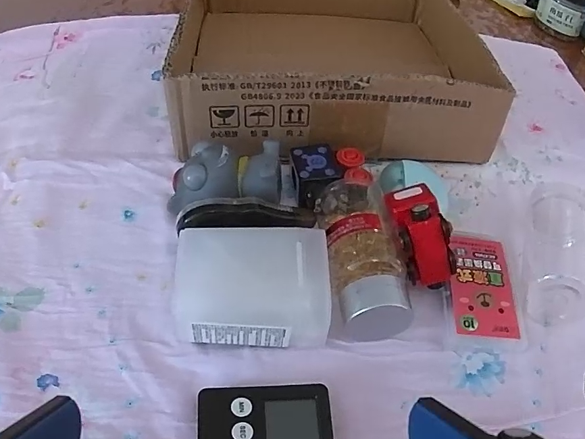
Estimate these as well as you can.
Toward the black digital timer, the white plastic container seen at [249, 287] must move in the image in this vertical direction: down.
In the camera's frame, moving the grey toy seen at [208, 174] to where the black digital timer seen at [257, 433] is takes 29 millimeters right, 144 millimeters down and 66 millimeters back.
